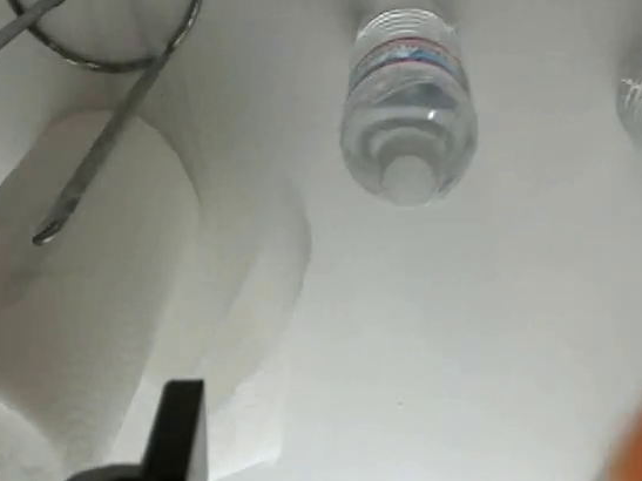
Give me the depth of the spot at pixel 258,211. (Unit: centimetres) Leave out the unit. 59.9
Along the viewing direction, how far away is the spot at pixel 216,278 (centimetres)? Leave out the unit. 63.0
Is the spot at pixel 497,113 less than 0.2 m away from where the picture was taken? no
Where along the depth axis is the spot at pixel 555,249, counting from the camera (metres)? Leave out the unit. 0.601
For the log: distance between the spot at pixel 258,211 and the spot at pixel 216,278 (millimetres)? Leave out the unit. 66
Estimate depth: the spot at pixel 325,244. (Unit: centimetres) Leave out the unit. 60.9
